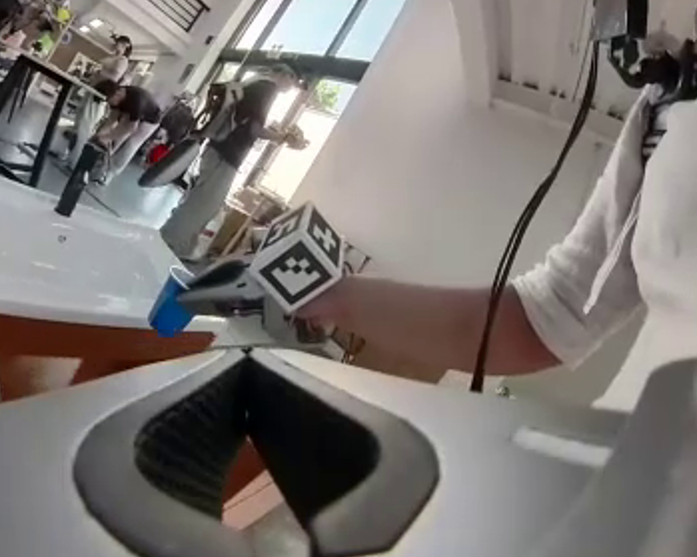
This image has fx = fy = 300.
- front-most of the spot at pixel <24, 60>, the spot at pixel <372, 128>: the spot at pixel <24, 60>
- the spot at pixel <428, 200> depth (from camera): 2.52m
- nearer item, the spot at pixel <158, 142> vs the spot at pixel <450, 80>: the spot at pixel <450, 80>
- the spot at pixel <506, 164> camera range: 2.33m
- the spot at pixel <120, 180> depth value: 2.38m
